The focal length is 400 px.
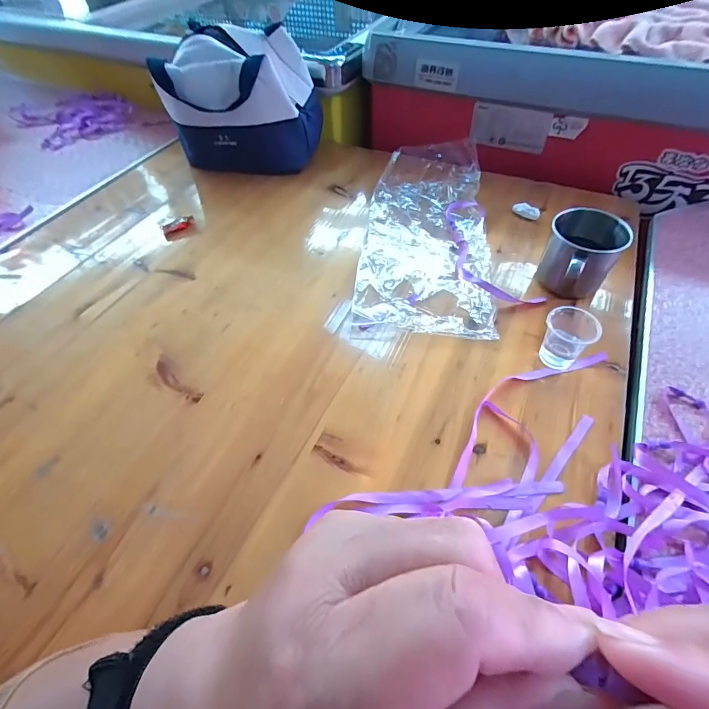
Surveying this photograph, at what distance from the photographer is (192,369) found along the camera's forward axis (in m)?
0.448

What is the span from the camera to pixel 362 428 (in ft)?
1.313

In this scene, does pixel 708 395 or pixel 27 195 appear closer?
pixel 708 395

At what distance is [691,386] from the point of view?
0.416 m

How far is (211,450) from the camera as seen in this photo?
1.272 feet

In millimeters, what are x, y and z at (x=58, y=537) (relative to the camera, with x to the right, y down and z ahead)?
(-251, 155, 342)

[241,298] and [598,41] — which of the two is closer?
[241,298]

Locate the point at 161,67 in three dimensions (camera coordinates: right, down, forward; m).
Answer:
(-0.290, -0.430, 0.605)

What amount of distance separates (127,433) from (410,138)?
690mm

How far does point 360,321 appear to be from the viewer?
19.00 inches

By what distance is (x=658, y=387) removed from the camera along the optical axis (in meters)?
0.416

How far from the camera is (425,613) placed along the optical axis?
85 mm

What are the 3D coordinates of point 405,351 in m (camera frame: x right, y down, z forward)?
(0.057, -0.004, 0.455)

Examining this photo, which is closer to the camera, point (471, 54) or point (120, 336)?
point (120, 336)

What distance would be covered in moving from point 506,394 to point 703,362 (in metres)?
0.223

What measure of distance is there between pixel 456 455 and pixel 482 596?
29.9 cm

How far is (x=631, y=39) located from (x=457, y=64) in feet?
0.797

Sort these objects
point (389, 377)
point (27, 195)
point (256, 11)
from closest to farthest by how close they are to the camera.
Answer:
point (389, 377) < point (27, 195) < point (256, 11)

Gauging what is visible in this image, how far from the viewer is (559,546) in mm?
305

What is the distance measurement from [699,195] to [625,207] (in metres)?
0.112

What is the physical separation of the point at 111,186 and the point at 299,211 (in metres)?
0.351

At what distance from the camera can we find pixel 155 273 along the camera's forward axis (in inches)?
21.63

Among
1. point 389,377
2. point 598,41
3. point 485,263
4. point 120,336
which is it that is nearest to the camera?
point 389,377
